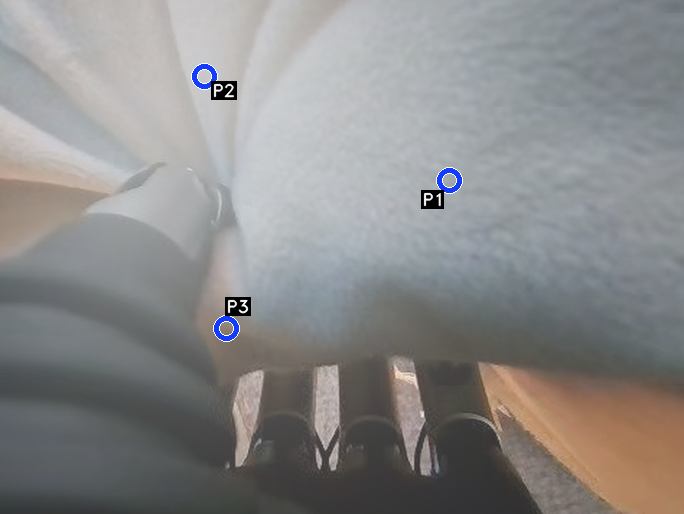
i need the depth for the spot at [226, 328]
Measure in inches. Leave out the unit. 3.3
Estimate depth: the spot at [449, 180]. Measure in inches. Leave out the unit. 2.5
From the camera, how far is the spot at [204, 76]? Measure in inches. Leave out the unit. 3.5
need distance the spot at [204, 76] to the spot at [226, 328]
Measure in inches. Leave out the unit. 2.0
